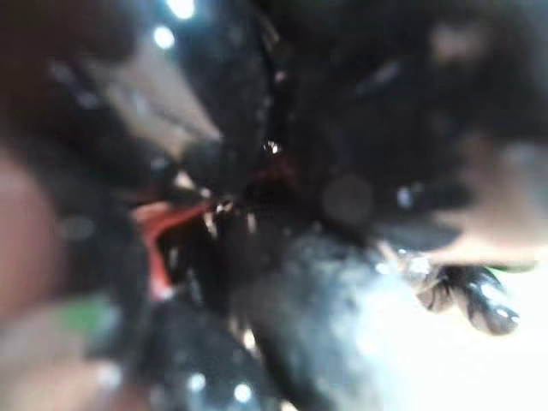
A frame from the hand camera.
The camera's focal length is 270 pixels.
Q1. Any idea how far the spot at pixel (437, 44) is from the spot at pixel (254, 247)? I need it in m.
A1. 0.059m or so.

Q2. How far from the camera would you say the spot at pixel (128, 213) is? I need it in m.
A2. Depth: 0.056m.

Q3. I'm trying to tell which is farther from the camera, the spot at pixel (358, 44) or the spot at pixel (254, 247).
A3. The spot at pixel (254, 247) is farther.

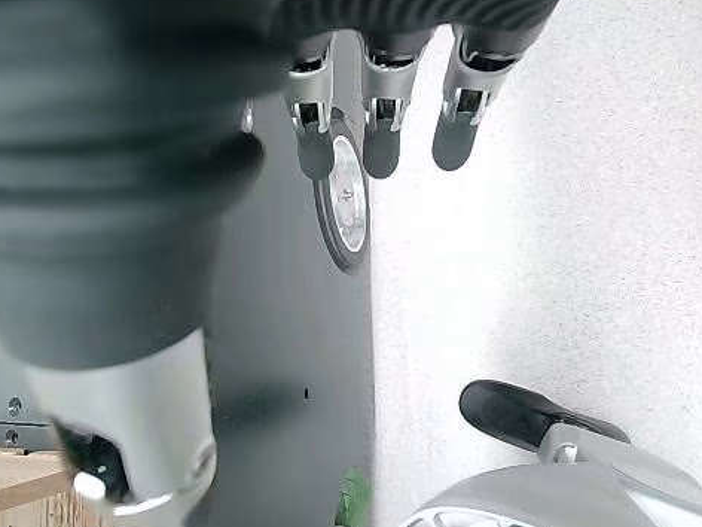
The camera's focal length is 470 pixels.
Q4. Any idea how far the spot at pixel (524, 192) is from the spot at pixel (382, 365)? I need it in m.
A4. 0.283m or so.

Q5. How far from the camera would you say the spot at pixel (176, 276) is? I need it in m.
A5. Depth: 0.062m.

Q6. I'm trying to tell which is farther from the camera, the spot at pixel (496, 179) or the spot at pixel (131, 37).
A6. The spot at pixel (496, 179) is farther.

